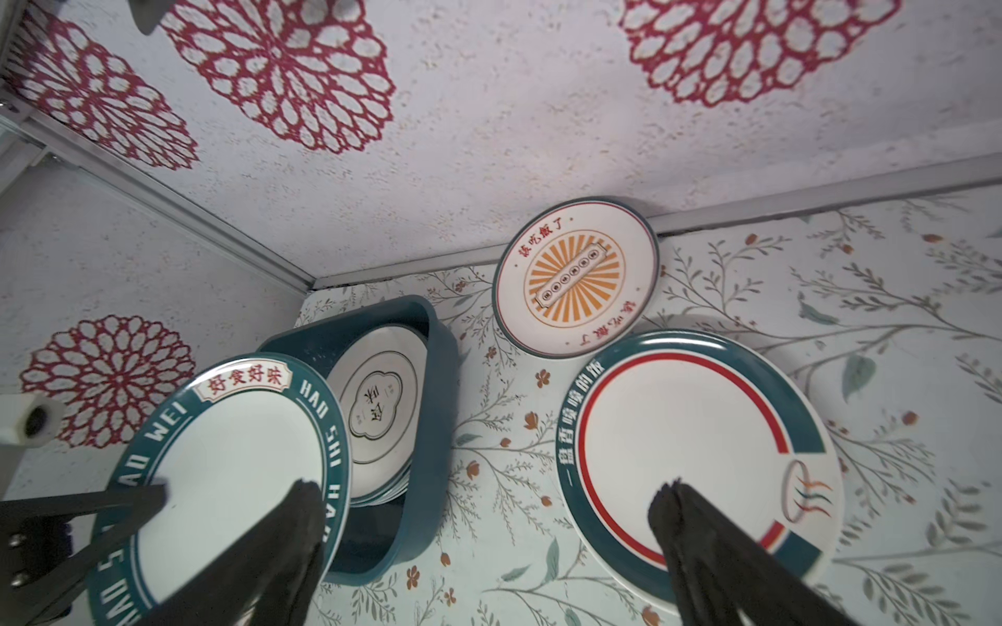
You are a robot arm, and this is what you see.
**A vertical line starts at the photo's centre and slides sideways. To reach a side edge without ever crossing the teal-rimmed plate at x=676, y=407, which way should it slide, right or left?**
left

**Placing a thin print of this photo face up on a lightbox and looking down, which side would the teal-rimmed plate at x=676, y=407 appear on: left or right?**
right

